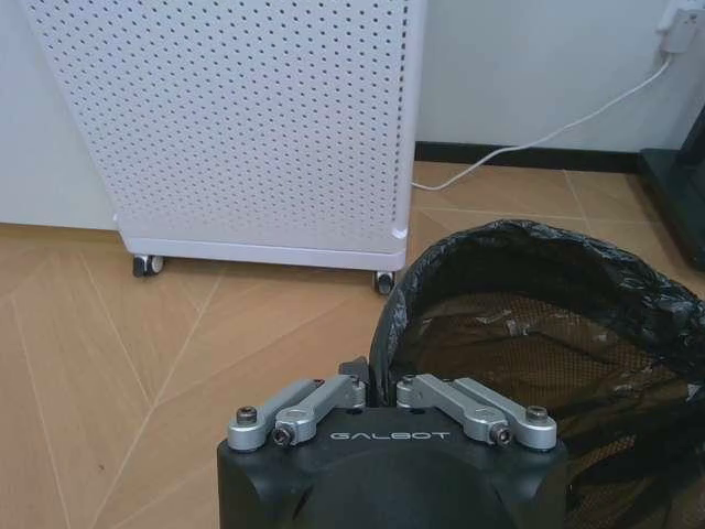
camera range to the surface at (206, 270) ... 91 centimetres
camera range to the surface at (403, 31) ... 55 centimetres
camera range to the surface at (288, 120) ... 64 centimetres
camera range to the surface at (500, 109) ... 112 centimetres
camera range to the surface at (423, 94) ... 111 centimetres
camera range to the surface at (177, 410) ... 68 centimetres
